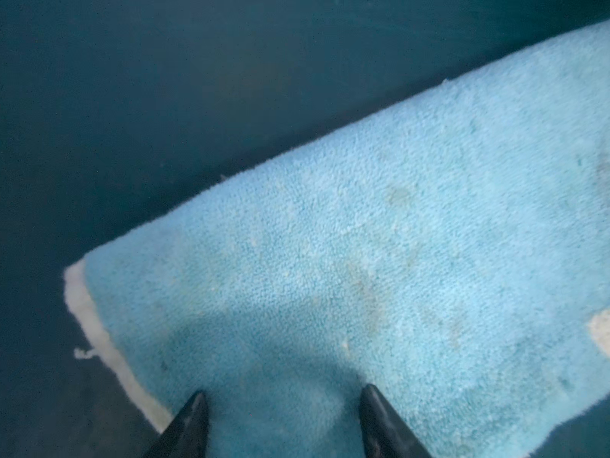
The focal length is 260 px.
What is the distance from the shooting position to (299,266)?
8.7 centimetres

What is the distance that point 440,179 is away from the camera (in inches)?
3.97

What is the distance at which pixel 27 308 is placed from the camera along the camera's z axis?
0.270ft

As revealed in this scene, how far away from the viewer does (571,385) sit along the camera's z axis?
0.347 feet

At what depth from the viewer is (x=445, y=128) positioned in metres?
0.105

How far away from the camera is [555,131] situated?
4.43 inches

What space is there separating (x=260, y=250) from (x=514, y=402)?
0.109 m

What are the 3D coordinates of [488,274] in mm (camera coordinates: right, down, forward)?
(68, 16, 101)

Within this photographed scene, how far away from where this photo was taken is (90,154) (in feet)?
0.304

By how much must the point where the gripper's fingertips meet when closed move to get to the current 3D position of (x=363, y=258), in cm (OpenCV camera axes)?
(2.9, -4.6, 0.1)

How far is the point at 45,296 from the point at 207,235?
0.210ft

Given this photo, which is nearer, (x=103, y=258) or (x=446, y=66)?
(x=103, y=258)

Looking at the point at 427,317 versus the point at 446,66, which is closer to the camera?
the point at 427,317

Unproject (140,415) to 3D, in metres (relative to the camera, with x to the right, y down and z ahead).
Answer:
(-0.061, 0.064, 0.086)

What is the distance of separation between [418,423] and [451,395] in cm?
1.5

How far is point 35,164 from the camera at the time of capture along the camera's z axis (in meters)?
0.088

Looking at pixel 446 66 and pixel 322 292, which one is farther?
pixel 446 66

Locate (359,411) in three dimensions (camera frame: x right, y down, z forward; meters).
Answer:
(0.019, 0.062, 0.091)

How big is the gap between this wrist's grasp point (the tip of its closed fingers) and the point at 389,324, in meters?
0.045

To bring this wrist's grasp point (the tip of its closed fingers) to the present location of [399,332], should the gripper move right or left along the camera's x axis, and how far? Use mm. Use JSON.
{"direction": "right", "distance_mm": 42}

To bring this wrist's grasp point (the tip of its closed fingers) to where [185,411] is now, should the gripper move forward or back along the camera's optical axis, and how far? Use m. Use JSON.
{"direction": "back", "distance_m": 0.018}

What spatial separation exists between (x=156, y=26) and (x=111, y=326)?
110mm

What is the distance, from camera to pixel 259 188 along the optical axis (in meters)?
0.089

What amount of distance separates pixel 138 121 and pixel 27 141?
4.0cm
